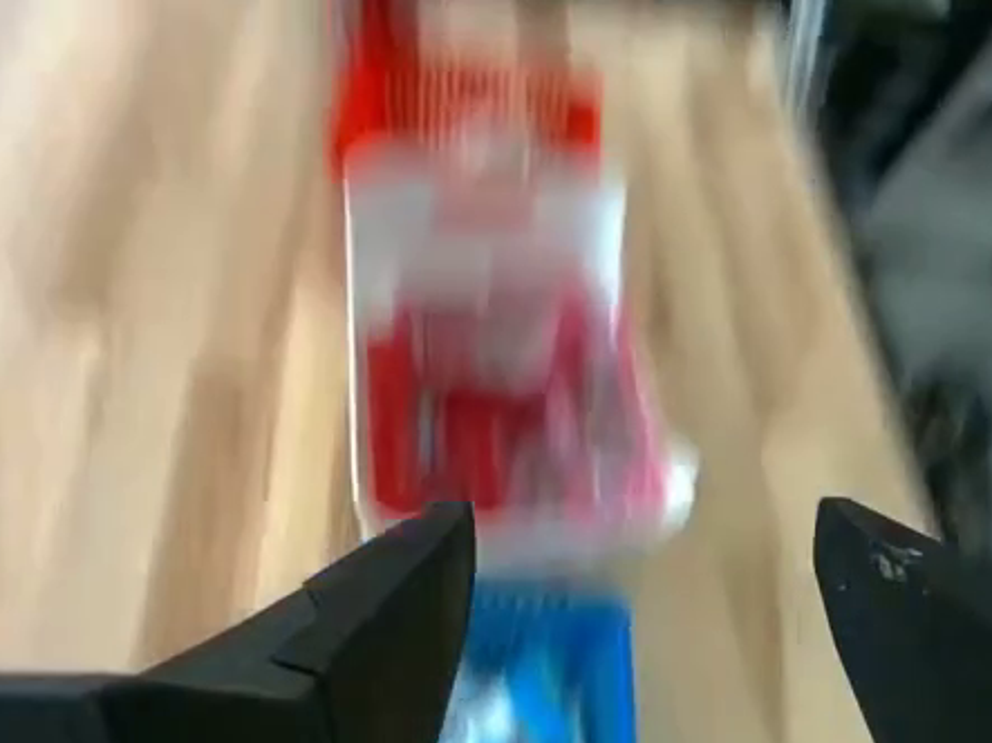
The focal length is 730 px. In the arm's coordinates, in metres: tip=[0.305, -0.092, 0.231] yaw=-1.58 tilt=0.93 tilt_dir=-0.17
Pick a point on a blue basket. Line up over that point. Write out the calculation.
Blue basket: pixel (525, 614)
Spot straight below the gripper: (501, 736)
Gap right in the picture ≈ 0.006 m
Gap up in the picture ≈ 0.045 m
Picture right, in the arm's axes = (cos(yaw), sin(yaw)) = (cos(-1.58), sin(-1.58)) = (-0.009, -1.000)
Picture up, in the arm's axes = (-sin(yaw), cos(yaw)) = (1.000, -0.009)
Move = gap right × picture right + gap up × picture up = 0.006 × (-0.009, -1.000) + 0.045 × (1.000, -0.009) = (0.045, -0.006) m
Target = tip + move = (0.305, -0.092) + (0.045, -0.006) = (0.350, -0.098) m
Length of the move = √(0.045² + (-0.006)²) = 0.045 m
Lined up to begin with (within 0.02 m)? 0.045 ≥ 0.02, so no
